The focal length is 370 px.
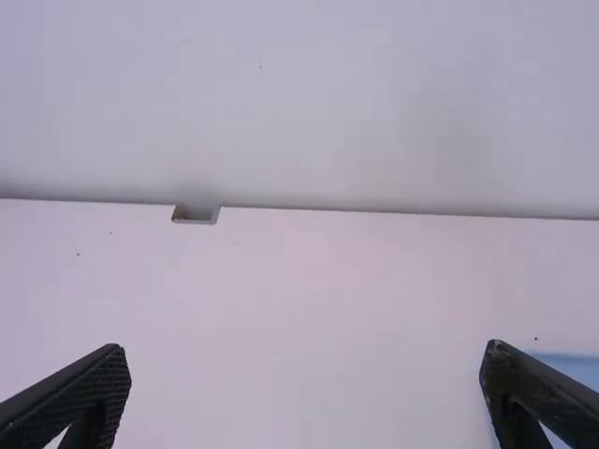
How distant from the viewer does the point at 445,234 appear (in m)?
0.467

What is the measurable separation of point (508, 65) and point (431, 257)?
219 mm

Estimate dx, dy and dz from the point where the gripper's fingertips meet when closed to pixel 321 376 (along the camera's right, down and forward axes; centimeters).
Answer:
(2.0, 11.5, 27.8)

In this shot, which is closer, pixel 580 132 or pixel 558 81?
pixel 558 81

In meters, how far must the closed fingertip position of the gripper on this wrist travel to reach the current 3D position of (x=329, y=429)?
0.294

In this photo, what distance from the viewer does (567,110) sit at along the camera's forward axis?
373 millimetres

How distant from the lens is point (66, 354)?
401 mm

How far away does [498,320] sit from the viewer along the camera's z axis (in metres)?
0.396

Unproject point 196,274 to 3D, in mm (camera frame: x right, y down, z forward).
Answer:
(-129, 56, 453)

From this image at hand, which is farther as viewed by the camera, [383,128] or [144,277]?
[144,277]

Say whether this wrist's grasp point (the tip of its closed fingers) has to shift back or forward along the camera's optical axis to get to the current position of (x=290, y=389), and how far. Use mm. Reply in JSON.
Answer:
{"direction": "forward", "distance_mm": 272}

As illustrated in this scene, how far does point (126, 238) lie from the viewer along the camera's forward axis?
19.40 inches

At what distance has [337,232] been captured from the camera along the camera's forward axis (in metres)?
0.479

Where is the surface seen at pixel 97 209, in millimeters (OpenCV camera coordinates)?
(-295, -29, 530)

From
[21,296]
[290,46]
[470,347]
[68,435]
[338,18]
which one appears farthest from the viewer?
[21,296]

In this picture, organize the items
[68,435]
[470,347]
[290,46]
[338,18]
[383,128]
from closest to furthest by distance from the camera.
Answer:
[68,435] < [338,18] < [290,46] < [470,347] < [383,128]

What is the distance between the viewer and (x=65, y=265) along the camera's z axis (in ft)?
1.551

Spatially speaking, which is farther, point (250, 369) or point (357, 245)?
point (357, 245)

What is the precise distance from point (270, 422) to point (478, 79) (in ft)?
1.277

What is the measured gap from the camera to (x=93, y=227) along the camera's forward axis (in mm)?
509

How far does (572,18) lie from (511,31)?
0.148 ft

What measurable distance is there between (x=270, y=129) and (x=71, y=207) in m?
0.330

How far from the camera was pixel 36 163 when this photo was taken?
0.516m

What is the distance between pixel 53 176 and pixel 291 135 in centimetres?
36.8

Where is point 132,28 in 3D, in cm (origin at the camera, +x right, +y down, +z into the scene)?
(-16.2, -19.4, 35.1)

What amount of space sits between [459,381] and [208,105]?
0.394m

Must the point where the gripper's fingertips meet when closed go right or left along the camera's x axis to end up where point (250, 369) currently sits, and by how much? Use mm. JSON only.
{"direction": "left", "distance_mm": 53}
